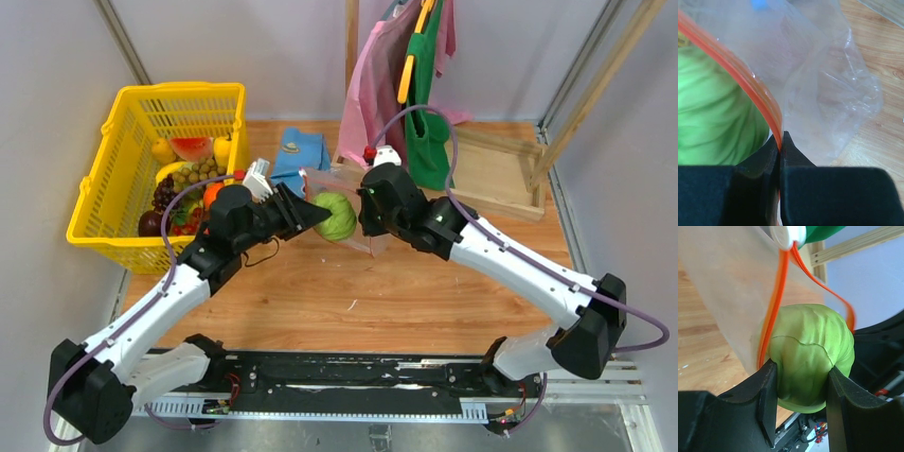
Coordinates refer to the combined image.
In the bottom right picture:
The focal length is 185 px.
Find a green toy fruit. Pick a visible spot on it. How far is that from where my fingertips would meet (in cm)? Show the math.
Where the fingertips would meet: at (802, 363), depth ≈ 14.9 cm
Green toy fruit: at (810, 353), depth ≈ 11.8 cm
Forward = object depth - fingertip depth = 11.8 - 14.9 = -3.1 cm
Right of the fingertips ≈ 0.5 cm
Down from the fingertips ≈ -1.0 cm
Straight-line distance = √(forward² + right² + down²) = √((-3.1)² + 0.5² + (-1.0)²) = 3.3 cm
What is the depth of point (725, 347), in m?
0.36
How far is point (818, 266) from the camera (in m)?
0.69
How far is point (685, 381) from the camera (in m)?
0.29
